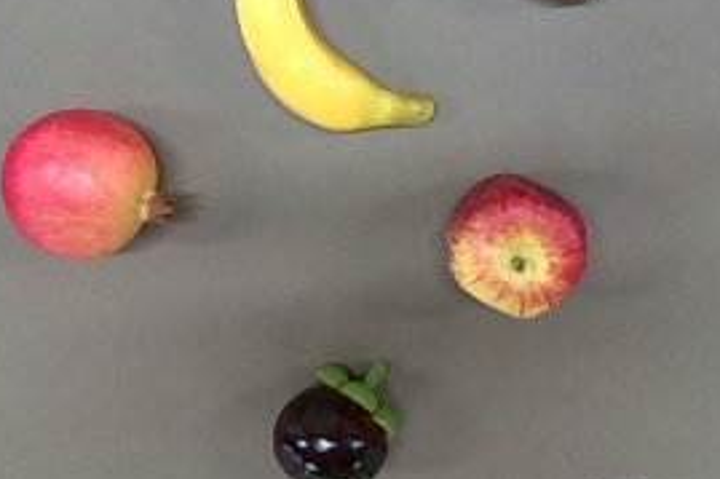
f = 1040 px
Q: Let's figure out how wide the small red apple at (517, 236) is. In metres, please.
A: Approximately 0.069 metres.
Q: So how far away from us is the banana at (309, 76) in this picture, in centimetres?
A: Approximately 53.0 centimetres.
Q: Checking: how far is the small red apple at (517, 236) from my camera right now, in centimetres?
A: Approximately 50.7 centimetres.
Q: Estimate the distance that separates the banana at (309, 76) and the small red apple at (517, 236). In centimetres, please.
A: Approximately 13.2 centimetres.
